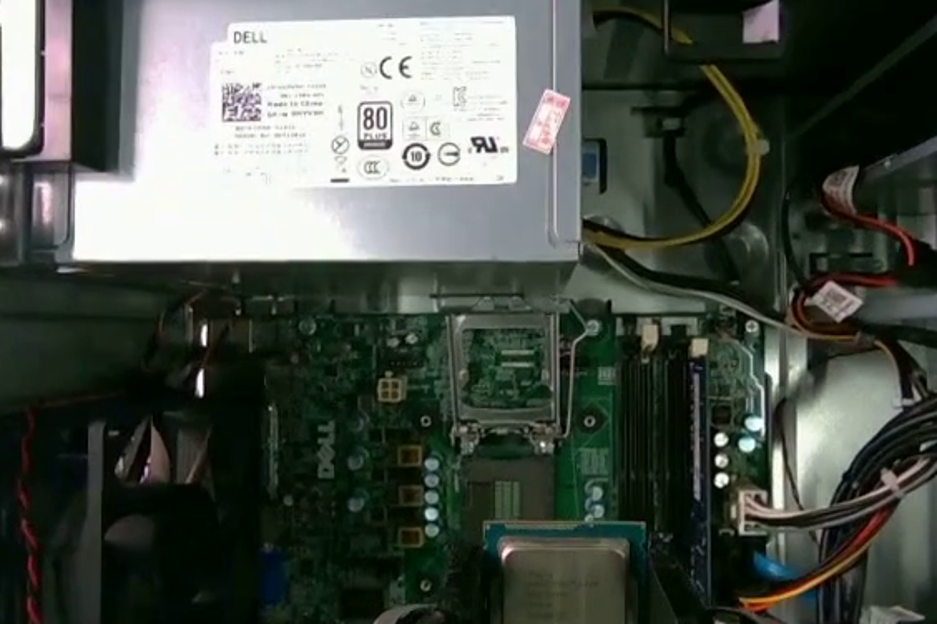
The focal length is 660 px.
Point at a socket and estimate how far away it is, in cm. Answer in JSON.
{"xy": [499, 488], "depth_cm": 29.9}
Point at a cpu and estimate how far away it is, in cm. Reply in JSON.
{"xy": [565, 604], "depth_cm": 14.8}
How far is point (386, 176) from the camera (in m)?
0.16
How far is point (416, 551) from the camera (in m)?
0.30
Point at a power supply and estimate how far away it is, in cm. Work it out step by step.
Position in the image: (328, 107)
Edges: (117, 112), (577, 112)
Apparent size = 577 - 117 = 460 px
Actual size ≈ 11.6 cm
Distance = focal length × actual size / apparent size = 660 × 11.6 / 460 = 16.6 cm
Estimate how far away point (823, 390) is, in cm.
31.2
